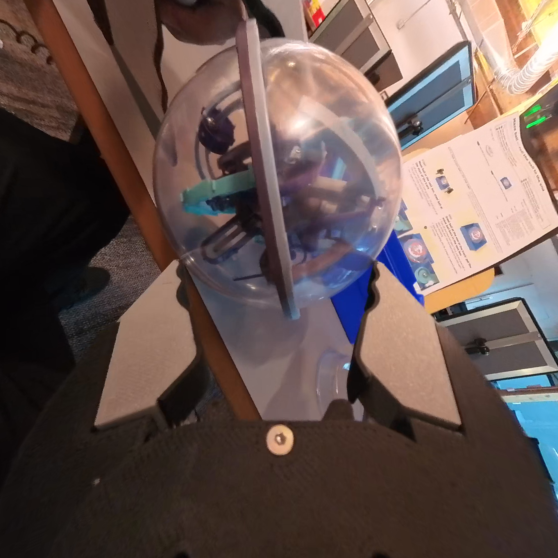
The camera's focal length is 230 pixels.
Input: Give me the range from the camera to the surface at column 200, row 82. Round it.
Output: Close to 11 cm.
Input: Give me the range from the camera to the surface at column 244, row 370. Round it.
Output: Close to 19 cm.
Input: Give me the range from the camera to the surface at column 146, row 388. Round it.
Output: Close to 6 cm.
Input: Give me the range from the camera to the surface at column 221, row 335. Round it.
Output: Close to 18 cm.
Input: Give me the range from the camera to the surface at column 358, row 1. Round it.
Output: Close to 75 cm.
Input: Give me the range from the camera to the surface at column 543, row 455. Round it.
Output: Close to 436 cm.
